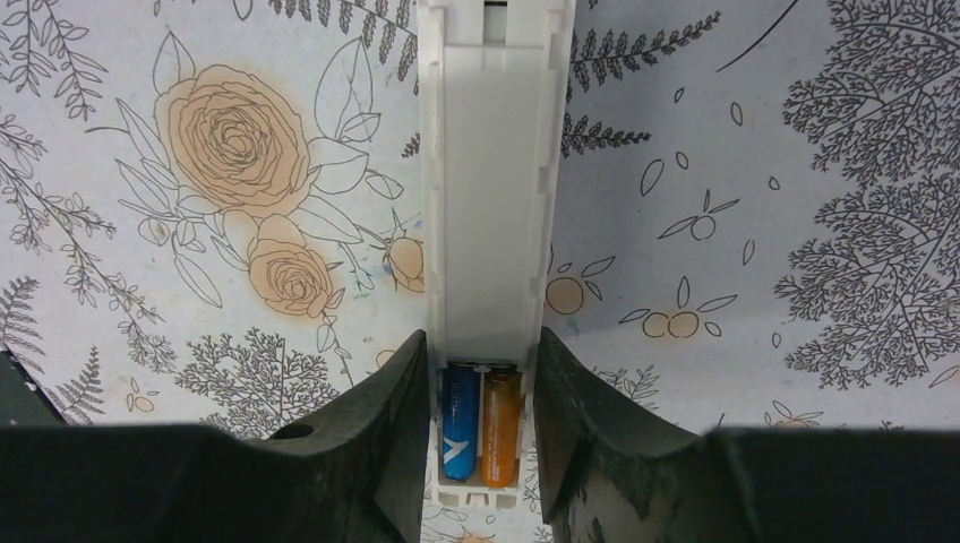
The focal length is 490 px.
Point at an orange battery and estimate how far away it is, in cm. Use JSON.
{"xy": [502, 381], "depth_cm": 13.1}
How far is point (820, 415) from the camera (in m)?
0.159
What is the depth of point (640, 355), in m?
0.153
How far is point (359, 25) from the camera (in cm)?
11.2
